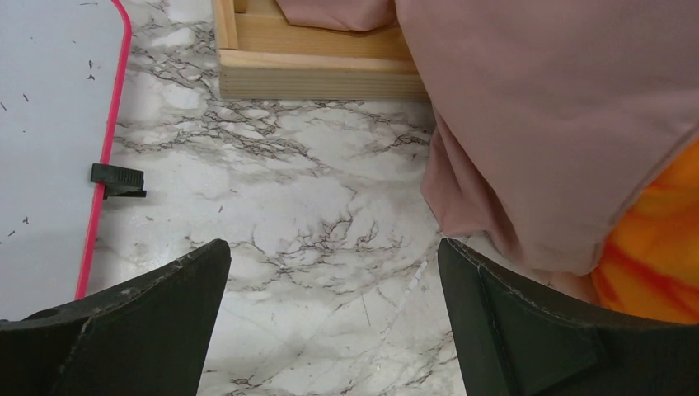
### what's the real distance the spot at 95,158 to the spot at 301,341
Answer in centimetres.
Roughly 21.0 centimetres.

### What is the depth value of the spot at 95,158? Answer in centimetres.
Roughly 24.8 centimetres.

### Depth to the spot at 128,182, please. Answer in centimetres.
It's about 25.0 centimetres away.

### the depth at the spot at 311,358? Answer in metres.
The depth is 0.302 metres.

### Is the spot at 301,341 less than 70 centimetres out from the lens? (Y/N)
Y

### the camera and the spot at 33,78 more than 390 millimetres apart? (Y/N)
N

